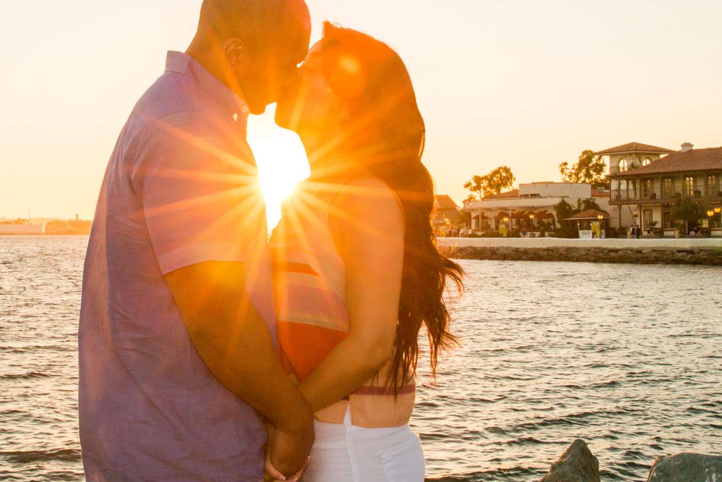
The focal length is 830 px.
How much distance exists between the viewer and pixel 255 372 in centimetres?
206

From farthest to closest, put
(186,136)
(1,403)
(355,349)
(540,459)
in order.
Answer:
(1,403) > (540,459) > (355,349) > (186,136)

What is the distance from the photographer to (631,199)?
7928cm

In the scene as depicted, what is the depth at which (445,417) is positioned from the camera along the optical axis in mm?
14054

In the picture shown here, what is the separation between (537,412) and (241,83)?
523 inches

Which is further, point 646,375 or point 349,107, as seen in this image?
point 646,375

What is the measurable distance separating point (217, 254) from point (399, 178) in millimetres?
808

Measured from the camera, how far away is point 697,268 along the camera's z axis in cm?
5481

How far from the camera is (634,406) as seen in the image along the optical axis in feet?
50.0

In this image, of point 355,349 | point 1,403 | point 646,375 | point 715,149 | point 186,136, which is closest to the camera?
point 186,136

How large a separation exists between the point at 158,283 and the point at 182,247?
0.15 metres

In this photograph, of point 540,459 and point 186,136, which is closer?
point 186,136

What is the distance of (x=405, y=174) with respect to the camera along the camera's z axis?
2612mm

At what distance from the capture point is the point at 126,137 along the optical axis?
206 cm

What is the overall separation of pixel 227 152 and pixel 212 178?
0.32ft

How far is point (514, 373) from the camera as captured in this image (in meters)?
19.0

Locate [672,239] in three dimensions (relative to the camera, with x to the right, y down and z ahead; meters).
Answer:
(23.55, -0.13, 64.63)

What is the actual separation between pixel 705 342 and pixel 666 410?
978 centimetres

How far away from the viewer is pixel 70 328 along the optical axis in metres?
29.2

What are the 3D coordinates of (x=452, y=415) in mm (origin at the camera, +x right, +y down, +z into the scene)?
(1545, 2960, 14212)

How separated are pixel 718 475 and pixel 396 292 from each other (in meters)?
4.59

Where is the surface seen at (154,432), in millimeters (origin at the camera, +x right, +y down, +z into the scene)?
(-524, 484, 2077)

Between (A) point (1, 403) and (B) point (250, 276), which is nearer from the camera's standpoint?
(B) point (250, 276)
